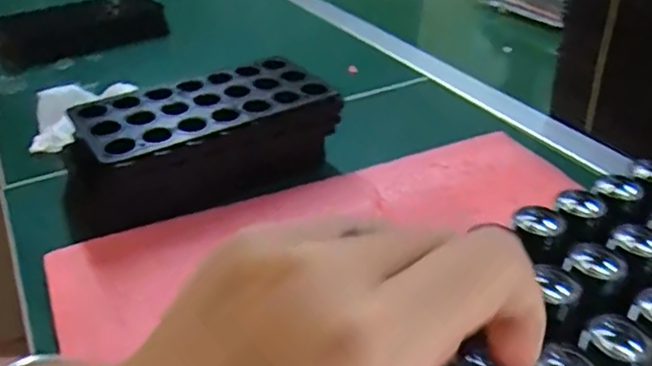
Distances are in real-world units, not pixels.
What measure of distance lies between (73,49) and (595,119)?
0.62 m

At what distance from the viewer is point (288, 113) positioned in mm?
456

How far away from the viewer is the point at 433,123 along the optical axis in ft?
2.21

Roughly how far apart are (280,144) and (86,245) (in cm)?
16.3

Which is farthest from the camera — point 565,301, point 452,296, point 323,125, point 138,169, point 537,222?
point 323,125

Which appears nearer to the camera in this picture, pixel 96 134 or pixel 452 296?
pixel 452 296

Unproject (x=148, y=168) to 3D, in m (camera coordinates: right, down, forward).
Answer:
(-0.125, -0.011, 0.414)

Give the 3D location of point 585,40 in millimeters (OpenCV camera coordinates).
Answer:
(226, -124, 510)

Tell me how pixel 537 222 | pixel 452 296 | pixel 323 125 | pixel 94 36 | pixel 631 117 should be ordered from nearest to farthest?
pixel 452 296 < pixel 537 222 < pixel 323 125 < pixel 631 117 < pixel 94 36

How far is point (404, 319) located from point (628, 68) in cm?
47.3

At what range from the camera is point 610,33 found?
495 mm

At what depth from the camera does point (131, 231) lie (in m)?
0.42

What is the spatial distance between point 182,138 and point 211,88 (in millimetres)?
83

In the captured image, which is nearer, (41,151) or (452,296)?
(452,296)

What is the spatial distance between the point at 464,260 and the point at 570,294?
0.11 m

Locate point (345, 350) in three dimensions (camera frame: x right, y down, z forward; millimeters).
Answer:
(4, 35, 122)

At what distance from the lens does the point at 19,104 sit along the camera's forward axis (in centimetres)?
62.7

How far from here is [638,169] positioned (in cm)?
29.6

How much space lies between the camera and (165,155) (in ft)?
1.34

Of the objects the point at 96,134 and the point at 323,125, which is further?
the point at 323,125

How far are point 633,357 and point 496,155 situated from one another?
12.57 inches

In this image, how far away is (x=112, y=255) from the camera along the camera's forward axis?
0.41 m

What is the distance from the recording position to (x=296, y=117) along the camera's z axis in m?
0.46
